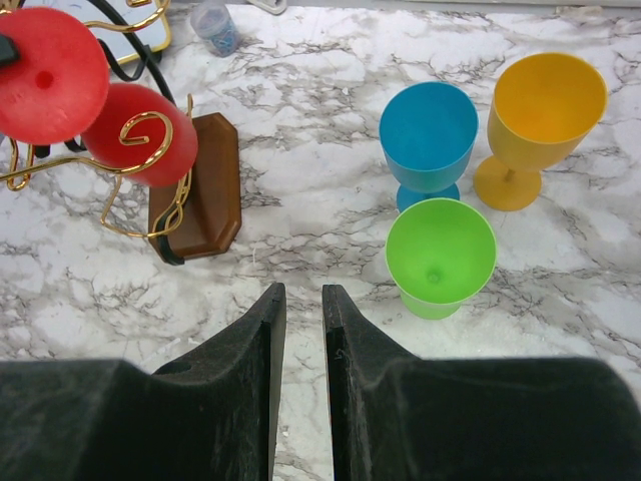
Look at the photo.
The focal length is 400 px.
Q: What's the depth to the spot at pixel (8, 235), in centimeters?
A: 62.2 centimeters
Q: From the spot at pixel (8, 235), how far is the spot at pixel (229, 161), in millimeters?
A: 394 millimeters
